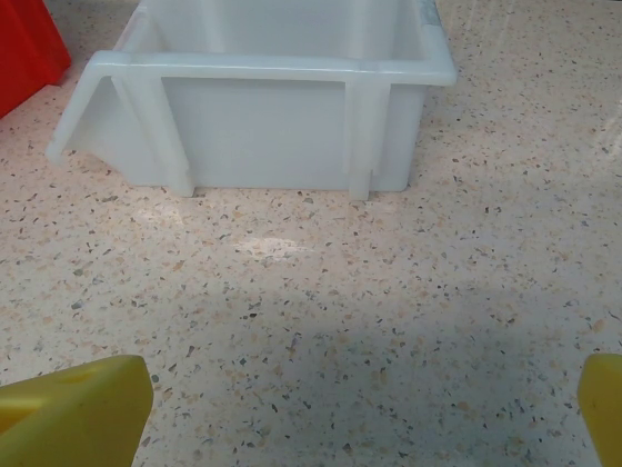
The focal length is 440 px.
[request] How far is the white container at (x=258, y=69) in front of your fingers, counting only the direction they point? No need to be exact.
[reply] around 10 cm
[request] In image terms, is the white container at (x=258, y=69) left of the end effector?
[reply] yes
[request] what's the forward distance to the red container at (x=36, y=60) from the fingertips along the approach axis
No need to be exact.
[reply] around 21 cm
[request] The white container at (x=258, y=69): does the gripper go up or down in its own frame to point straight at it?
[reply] up
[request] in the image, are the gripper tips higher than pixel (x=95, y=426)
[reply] yes
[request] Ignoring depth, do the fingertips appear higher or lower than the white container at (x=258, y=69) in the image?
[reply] lower
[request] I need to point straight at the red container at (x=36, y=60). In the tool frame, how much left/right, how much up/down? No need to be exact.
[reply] left: 20 cm, then up: 4 cm
